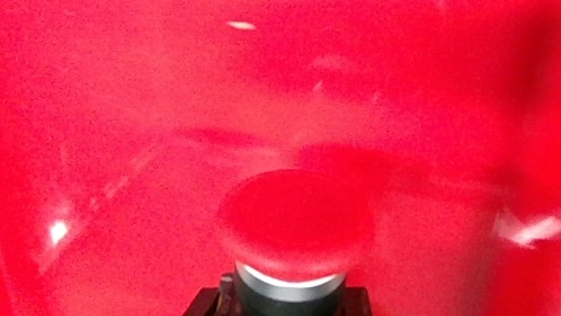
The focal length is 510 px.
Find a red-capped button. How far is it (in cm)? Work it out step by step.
Location: (300, 226)
Edge pixels: (219, 225), (372, 225)
Size in pixels = 372 - 219 = 153 px
Physical size ≈ 3.8 cm
Depth = focal length * physical size / size in pixels = 510 * 3.8 / 153 = 12.7 cm
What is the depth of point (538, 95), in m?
0.16
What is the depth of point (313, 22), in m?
0.17
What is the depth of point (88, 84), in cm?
19.0
